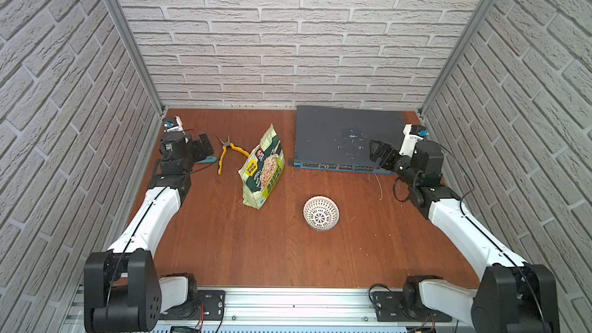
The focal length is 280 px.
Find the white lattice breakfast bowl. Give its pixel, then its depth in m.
(321, 213), 0.915 m
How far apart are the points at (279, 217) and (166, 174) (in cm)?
42.0
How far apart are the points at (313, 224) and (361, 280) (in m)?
0.204
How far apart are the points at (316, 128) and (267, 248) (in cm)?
49.6
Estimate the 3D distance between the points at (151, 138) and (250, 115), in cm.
42.9
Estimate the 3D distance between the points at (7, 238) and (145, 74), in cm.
70.5
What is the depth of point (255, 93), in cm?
121.6
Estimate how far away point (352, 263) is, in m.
0.832
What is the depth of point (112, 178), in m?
0.929
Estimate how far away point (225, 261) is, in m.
0.833
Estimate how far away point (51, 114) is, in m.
0.664
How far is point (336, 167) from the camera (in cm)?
102.3
